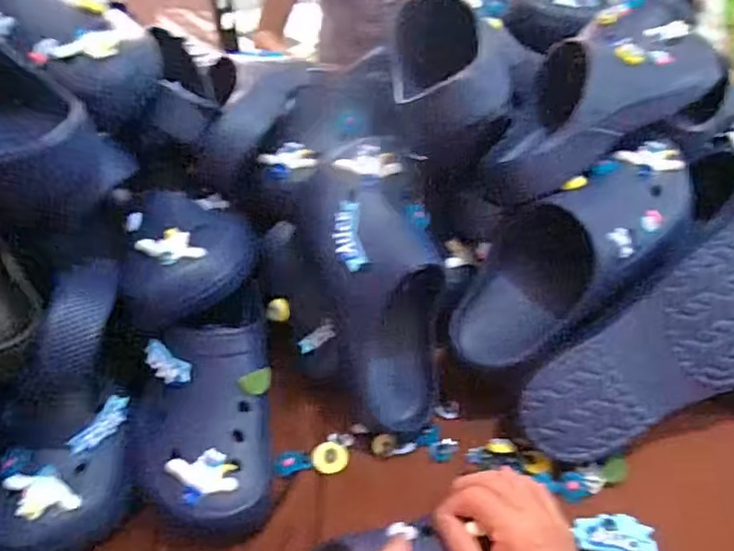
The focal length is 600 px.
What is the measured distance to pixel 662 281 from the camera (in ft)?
1.737

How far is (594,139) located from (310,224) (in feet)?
0.941

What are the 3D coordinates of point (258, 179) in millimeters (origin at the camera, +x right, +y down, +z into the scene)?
(-108, -97, 601)

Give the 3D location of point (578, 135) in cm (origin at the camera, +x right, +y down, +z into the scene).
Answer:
(19.9, -13.1, 55.5)

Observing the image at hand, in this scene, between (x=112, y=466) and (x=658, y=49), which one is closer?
(x=112, y=466)

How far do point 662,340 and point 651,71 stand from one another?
0.860 ft

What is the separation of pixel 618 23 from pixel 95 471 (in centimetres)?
80.9

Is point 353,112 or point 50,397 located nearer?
point 50,397

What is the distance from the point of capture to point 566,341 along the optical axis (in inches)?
20.92

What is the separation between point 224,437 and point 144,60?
335mm

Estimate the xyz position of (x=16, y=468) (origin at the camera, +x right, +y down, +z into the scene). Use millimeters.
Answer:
(-296, 163, 508)

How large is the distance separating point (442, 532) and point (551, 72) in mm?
452

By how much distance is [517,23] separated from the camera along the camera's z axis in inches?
39.03

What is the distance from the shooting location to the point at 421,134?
0.624m

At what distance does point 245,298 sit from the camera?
61.2cm

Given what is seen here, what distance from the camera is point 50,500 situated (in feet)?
1.591

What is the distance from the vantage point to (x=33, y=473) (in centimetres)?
49.6

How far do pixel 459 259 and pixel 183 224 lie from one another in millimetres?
277

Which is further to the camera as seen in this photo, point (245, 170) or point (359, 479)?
point (245, 170)

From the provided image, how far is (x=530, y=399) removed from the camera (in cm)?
51.6

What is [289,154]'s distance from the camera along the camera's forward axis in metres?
0.607
